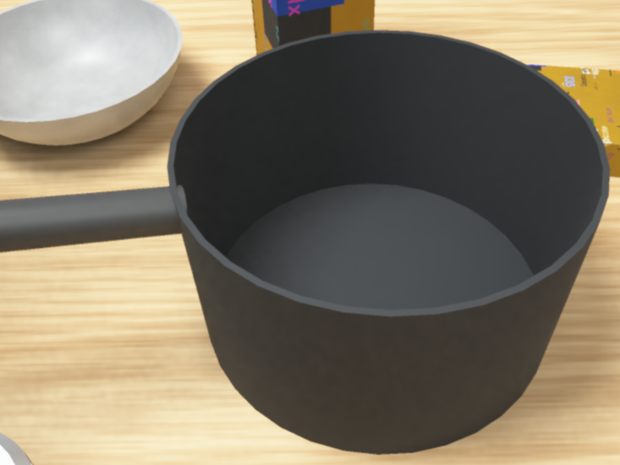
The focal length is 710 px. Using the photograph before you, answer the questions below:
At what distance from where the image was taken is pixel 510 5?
638mm

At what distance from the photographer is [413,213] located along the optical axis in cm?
45.4

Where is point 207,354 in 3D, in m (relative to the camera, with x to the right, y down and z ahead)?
(-0.056, 0.067, 0.389)

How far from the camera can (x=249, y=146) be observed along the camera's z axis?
0.41 meters

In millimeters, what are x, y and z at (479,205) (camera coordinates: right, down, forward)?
(106, -17, 447)

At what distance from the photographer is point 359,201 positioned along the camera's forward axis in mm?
463

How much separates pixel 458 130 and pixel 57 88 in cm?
32.5

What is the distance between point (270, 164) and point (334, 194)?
5.5cm

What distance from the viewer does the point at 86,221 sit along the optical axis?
0.30 m

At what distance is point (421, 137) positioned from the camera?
0.44 metres

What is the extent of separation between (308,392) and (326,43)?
0.641ft

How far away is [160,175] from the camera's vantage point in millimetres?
493

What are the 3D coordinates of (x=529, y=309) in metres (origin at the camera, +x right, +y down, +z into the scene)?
(0.088, 0.030, 0.284)

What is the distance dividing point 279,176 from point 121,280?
116 mm

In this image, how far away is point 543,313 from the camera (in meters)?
0.30

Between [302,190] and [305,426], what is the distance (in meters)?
0.17

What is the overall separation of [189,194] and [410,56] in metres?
0.15

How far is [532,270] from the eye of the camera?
0.42 m
